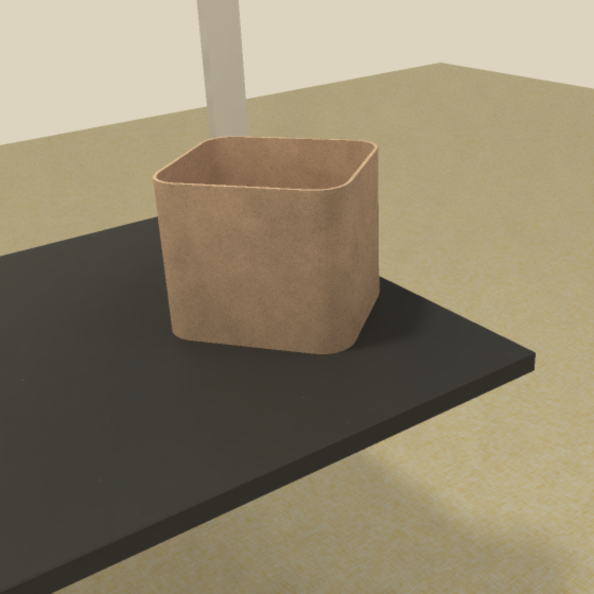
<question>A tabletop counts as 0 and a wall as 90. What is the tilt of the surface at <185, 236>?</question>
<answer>approx. 90 deg</answer>
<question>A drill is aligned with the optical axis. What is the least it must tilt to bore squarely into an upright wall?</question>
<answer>approx. 25 deg</answer>
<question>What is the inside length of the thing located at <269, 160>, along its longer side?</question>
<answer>approx. 256 millimetres</answer>
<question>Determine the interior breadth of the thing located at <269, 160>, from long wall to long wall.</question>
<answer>approx. 225 millimetres</answer>
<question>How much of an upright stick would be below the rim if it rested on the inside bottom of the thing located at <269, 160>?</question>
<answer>approx. 220 millimetres</answer>
